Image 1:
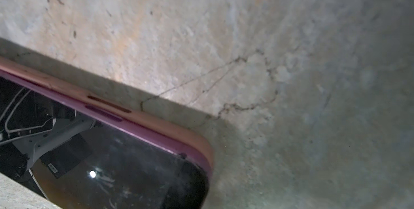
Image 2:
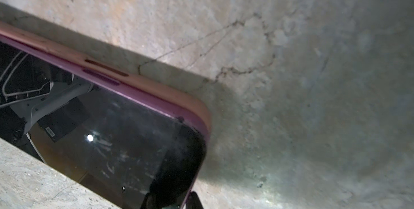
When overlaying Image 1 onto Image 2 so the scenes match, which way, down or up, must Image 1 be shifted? up
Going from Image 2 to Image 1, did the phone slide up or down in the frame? down
